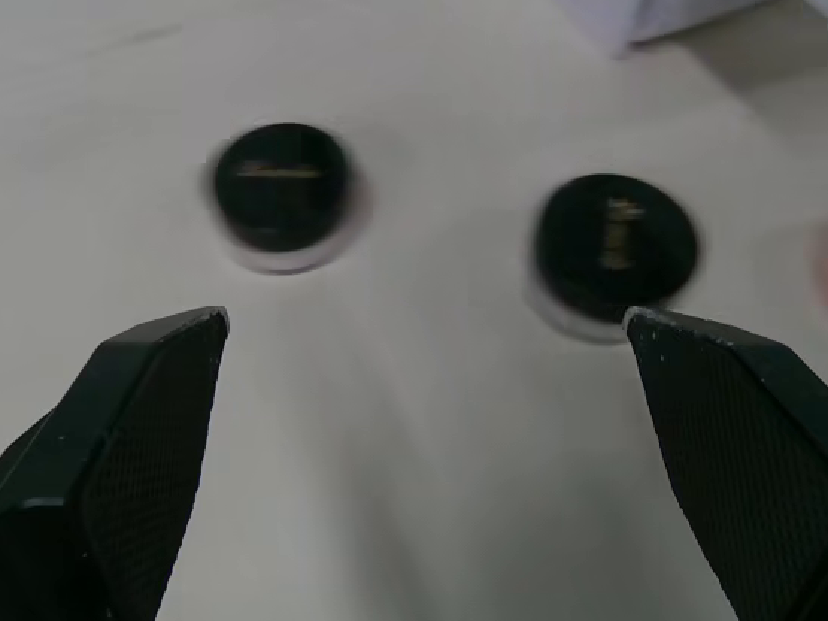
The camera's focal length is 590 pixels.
From where the picture was taken, the compacts at (x=287, y=193) is about 0.212 metres away.
